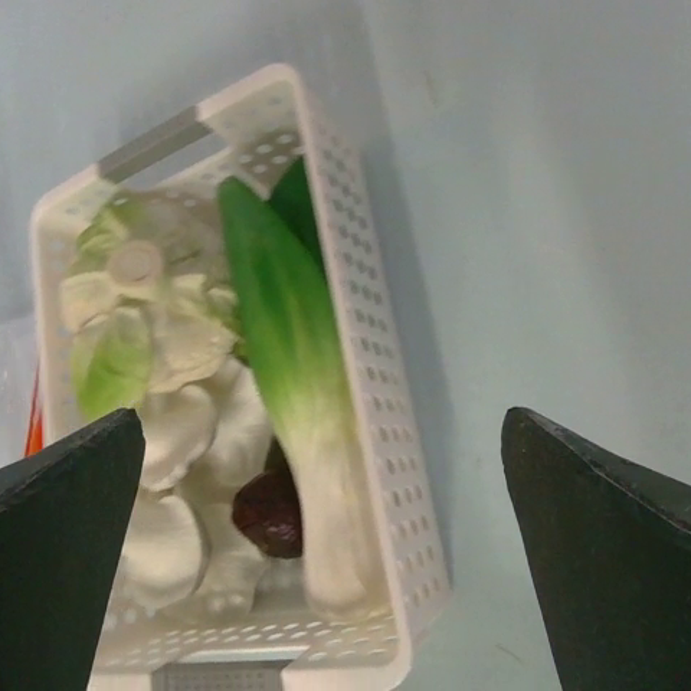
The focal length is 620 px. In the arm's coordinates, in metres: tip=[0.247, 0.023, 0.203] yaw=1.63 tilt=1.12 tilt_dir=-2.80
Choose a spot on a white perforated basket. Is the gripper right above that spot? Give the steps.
White perforated basket: at (285, 651)
Where the gripper would land: (515, 434)
Offset right in the image ≈ -0.098 m
Offset up in the image ≈ -0.103 m
Image right, in the arm's axes = (cos(yaw), sin(yaw)) = (cos(1.63), sin(1.63)) = (-0.059, 0.998)
Image up, in the arm's axes = (-sin(yaw), cos(yaw)) = (-0.998, -0.059)
Move = offset right × image right + offset up × image up = -0.098 × (-0.059, 0.998) + (-0.103) × (-0.998, -0.059) = (0.109, -0.092) m
New position = tip + move = (0.247, 0.023) + (0.109, -0.092) = (0.356, -0.069) m
Distance to move = √(0.109² + (-0.092)²) = 0.143 m
Lined up (within 0.02 m)? 0.143 ≥ 0.02, so no
